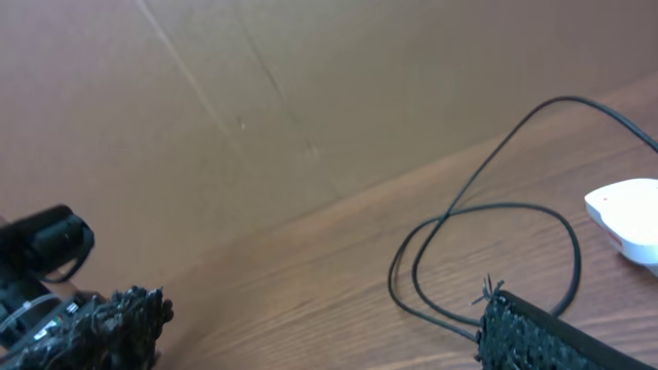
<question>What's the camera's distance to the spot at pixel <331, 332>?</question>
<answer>It's roughly 0.414 m from the lens.</answer>
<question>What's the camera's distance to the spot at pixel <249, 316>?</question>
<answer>It's roughly 0.533 m from the lens.</answer>
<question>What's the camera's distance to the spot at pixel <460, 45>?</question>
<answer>It's roughly 0.525 m from the lens.</answer>
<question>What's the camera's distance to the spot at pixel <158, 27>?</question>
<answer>It's roughly 0.574 m from the lens.</answer>
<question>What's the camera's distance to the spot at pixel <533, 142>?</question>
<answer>It's roughly 0.513 m from the lens.</answer>
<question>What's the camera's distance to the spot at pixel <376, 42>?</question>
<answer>It's roughly 0.539 m from the lens.</answer>
